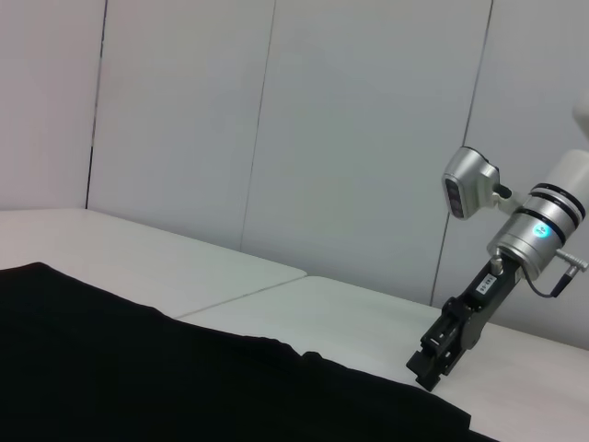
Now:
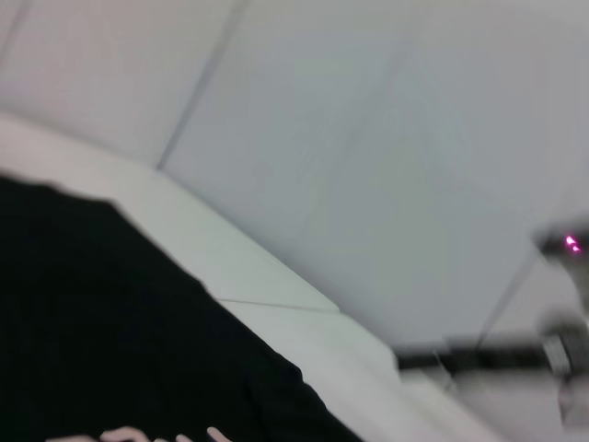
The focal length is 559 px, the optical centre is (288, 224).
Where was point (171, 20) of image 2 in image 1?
[31, 59]
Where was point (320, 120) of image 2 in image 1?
[218, 100]
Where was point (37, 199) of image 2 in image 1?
out of view
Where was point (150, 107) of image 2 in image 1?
[48, 152]
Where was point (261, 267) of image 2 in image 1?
[217, 264]
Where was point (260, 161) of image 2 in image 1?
[178, 163]
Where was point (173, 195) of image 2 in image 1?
[106, 229]
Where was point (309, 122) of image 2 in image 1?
[209, 107]
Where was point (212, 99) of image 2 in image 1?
[106, 121]
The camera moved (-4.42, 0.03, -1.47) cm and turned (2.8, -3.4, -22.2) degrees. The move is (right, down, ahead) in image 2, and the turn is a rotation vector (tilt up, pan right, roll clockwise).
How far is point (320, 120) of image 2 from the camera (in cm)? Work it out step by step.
Match in image 1: (218, 100)
Lens distortion: small
Without the rotation = (218, 100) rotated by (-2.8, 3.4, 22.2) degrees = (297, 117)
Disparity in x = 297 − 320 = -23 px
Pixels from centre = 297 − 288 = 9 px
Depth = (focal length × move right − pixels from centre × move ahead) ÷ disparity = (559 × (-4.42) − 9 × (-1.47)) ÷ (-23) = (-2470.78 − (-13.23)) ÷ (-23) = -2457.55 ÷ (-23) = 106.9 cm
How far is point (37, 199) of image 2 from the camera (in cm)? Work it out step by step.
Match in image 1: out of view, so can't triangulate
Depth by eye ≈ 64.9 cm
